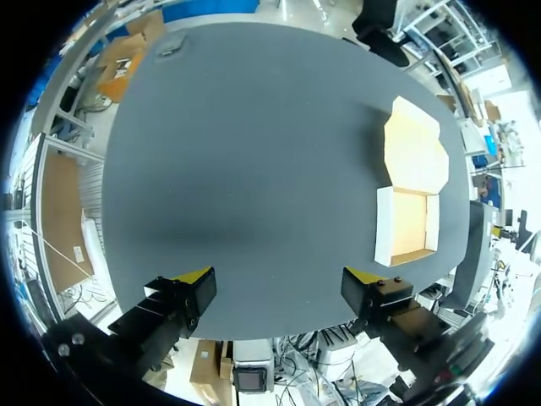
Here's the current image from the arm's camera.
### how far past pixel x=162, y=296 is the box located at x=407, y=225, depth-wise
Round it.
0.26 m

### For the log: distance between the box located at x=407, y=225 and pixel x=211, y=129? Round it.
0.43 m

### please estimate depth for pixel x=150, y=199
Round it.
0.23 m

### What distance separates pixel x=136, y=275 from pixel x=150, y=199? Round it.
0.14 m

